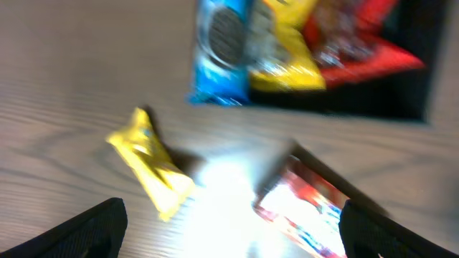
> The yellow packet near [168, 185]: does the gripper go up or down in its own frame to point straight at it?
down
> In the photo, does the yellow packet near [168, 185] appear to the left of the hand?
Yes
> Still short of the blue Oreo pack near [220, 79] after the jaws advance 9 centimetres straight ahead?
Yes
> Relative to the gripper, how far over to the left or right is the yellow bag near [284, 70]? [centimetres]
right by 4.9
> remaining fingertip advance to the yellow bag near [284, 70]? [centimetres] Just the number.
14.6
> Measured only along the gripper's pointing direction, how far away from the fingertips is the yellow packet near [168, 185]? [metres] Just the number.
0.141
